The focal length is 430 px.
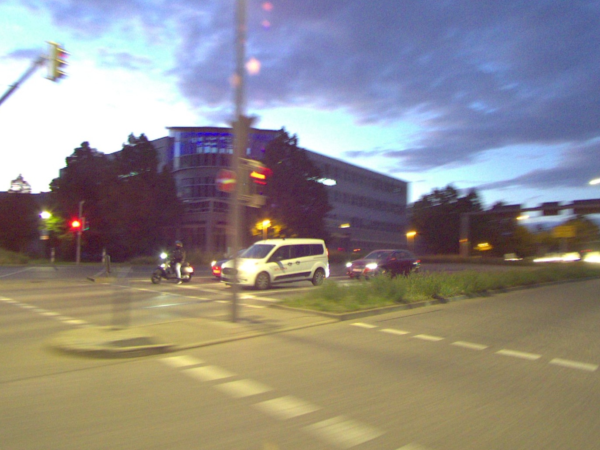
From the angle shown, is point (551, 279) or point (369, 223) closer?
point (551, 279)

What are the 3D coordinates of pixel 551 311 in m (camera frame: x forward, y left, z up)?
(11.32, -6.28, -2.10)

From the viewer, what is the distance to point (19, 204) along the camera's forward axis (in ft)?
170

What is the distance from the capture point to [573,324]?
955 cm

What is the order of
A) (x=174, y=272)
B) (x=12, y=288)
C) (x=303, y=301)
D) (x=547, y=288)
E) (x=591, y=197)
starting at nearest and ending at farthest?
(x=303, y=301), (x=12, y=288), (x=174, y=272), (x=547, y=288), (x=591, y=197)

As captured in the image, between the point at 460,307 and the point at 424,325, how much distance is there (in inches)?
129

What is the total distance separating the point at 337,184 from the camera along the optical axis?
226 feet

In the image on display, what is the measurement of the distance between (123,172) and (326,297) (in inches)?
1334

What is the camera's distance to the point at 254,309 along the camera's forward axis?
989cm

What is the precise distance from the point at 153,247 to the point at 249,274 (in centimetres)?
2915

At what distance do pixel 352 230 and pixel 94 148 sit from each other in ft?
117

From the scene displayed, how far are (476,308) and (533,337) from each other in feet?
11.8

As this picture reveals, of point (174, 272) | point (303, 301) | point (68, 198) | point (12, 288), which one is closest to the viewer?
point (303, 301)

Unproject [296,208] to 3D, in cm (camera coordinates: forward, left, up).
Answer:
(3970, 44, 143)

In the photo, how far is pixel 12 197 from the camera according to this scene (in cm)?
5106

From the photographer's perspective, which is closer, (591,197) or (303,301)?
(303,301)

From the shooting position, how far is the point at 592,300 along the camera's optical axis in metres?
14.1

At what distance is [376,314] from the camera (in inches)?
392

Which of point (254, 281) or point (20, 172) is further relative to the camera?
point (20, 172)

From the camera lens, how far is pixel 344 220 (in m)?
61.4

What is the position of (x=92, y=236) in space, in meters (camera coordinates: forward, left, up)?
(42.89, 21.61, -1.17)

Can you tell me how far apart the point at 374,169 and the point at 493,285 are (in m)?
63.5

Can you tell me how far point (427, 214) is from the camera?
266 ft
